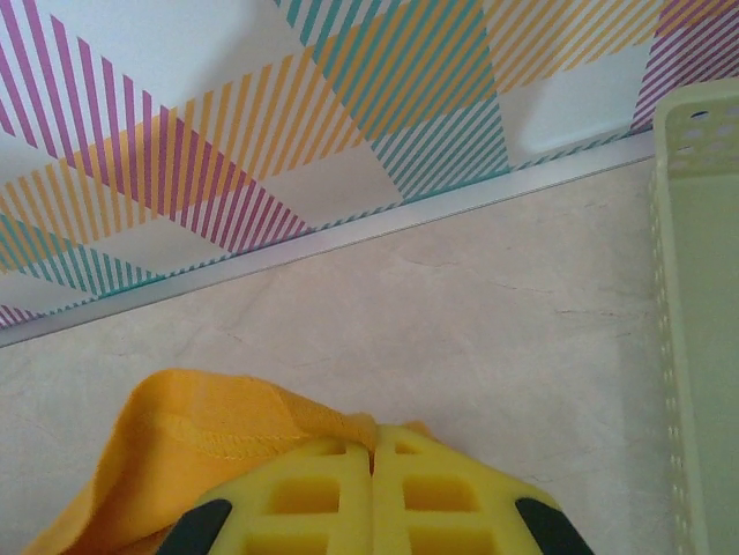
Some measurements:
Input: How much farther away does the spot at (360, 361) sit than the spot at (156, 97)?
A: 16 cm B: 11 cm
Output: B: 11 cm
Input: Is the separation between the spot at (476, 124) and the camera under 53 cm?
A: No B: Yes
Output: B: Yes
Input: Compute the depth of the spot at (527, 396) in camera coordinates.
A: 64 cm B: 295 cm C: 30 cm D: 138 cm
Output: C: 30 cm
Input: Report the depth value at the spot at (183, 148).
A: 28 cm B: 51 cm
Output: A: 28 cm
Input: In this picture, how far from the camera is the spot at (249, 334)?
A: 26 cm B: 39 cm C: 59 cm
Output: B: 39 cm
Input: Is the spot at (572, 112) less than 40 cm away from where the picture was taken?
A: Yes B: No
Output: A: Yes
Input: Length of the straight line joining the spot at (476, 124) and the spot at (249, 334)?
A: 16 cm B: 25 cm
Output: B: 25 cm
